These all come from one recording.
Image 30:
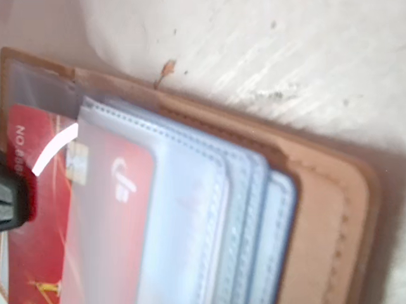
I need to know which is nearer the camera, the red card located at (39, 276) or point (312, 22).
point (312, 22)
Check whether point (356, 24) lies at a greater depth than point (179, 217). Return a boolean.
false
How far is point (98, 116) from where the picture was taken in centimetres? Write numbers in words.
eleven centimetres
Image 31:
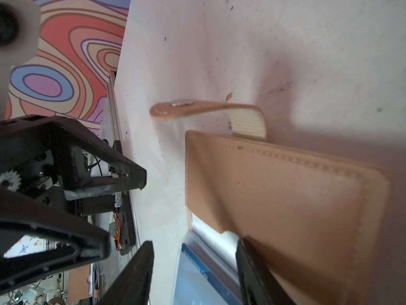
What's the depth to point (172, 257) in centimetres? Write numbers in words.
seventeen centimetres
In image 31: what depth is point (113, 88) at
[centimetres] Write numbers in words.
forty-two centimetres
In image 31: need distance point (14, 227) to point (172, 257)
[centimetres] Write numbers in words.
fourteen centimetres
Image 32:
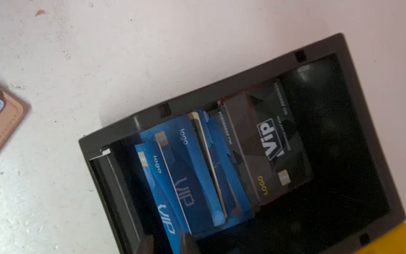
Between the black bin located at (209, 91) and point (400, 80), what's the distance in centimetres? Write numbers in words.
twenty-five centimetres
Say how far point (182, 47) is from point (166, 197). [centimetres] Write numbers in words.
twelve centimetres
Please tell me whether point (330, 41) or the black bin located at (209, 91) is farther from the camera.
point (330, 41)
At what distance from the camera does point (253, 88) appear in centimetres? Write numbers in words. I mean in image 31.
ten centimetres
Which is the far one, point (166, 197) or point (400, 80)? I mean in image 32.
point (400, 80)
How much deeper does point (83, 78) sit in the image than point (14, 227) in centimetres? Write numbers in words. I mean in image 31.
thirty-seven centimetres
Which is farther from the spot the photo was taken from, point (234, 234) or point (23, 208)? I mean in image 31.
point (234, 234)
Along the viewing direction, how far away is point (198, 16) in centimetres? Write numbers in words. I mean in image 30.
ten centimetres
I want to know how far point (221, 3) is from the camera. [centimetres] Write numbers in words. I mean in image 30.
nine centimetres
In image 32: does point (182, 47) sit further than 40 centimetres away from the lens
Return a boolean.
false
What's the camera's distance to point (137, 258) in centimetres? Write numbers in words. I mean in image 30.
ten centimetres
